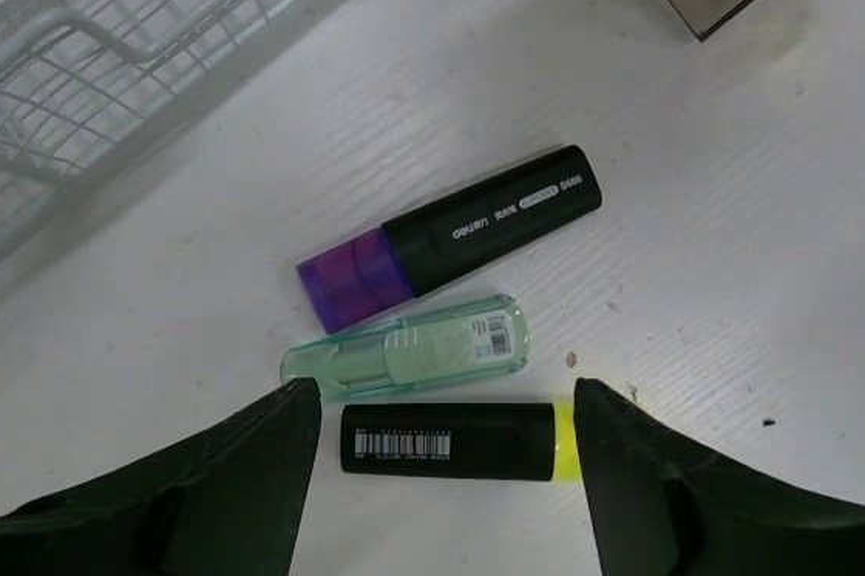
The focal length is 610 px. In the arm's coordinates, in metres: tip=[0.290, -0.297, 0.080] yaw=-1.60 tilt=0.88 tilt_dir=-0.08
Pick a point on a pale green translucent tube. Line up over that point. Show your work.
Pale green translucent tube: at (473, 340)
Spot straight below the gripper: (439, 371)
Offset right in the picture ≈ 0.012 m
Offset up in the picture ≈ 0.010 m
Picture right, in the arm's axes = (cos(yaw), sin(yaw)) = (cos(-1.60), sin(-1.60)) = (-0.029, -1.000)
Picture up, in the arm's axes = (-sin(yaw), cos(yaw)) = (1.000, -0.029)
Move = offset right × picture right + offset up × picture up = 0.012 × (-0.029, -1.000) + 0.010 × (1.000, -0.029) = (0.010, -0.012) m
Goal = tip + move = (0.290, -0.297) + (0.010, -0.012) = (0.300, -0.309) m
Distance to move = √(0.010² + (-0.012)²) = 0.016 m
Lined up before the move (within 0.02 m)? 0.016 < 0.02, so yes
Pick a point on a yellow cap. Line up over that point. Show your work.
Yellow cap: at (563, 464)
Spot straight below the gripper: (439, 371)
Offset right in the picture ≈ 0.043 m
Offset up in the picture ≈ -0.033 m
Picture right, in the arm's axes = (cos(yaw), sin(yaw)) = (cos(-1.60), sin(-1.60)) = (-0.029, -1.000)
Picture up, in the arm's axes = (-sin(yaw), cos(yaw)) = (1.000, -0.029)
Move = offset right × picture right + offset up × picture up = 0.043 × (-0.029, -1.000) + (-0.033) × (1.000, -0.029) = (-0.034, -0.042) m
Goal = tip + move = (0.290, -0.297) + (-0.034, -0.042) = (0.256, -0.339) m
Distance to move = √((-0.034)² + (-0.042)²) = 0.054 m
Lined up before the move (within 0.02 m)? 0.054 ≥ 0.02, so no
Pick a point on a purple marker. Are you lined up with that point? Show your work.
Purple marker: at (433, 246)
Spot straight below the gripper: (439, 371)
Offset right in the picture ≈ -0.001 m
Offset up in the picture ≈ 0.042 m
Picture right, in the arm's axes = (cos(yaw), sin(yaw)) = (cos(-1.60), sin(-1.60)) = (-0.029, -1.000)
Picture up, in the arm's axes = (-sin(yaw), cos(yaw)) = (1.000, -0.029)
Move = offset right × picture right + offset up × picture up = -0.001 × (-0.029, -1.000) + 0.042 × (1.000, -0.029) = (0.042, 0.000) m
Goal = tip + move = (0.290, -0.297) + (0.042, 0.000) = (0.332, -0.297) m
Distance to move = √(0.042² + 0.000²) = 0.042 m
Lined up (within 0.02 m)? 0.042 ≥ 0.02, so no
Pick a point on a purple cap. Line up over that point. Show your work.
Purple cap: at (354, 281)
Spot straight below the gripper: (439, 371)
Offset right in the picture ≈ -0.027 m
Offset up in the picture ≈ 0.030 m
Picture right, in the arm's axes = (cos(yaw), sin(yaw)) = (cos(-1.60), sin(-1.60)) = (-0.029, -1.000)
Picture up, in the arm's axes = (-sin(yaw), cos(yaw)) = (1.000, -0.029)
Move = offset right × picture right + offset up × picture up = -0.027 × (-0.029, -1.000) + 0.030 × (1.000, -0.029) = (0.031, 0.026) m
Goal = tip + move = (0.290, -0.297) + (0.031, 0.026) = (0.321, -0.271) m
Distance to move = √(0.031² + 0.026²) = 0.040 m
Lined up before the move (within 0.02 m)? 0.040 ≥ 0.02, so no
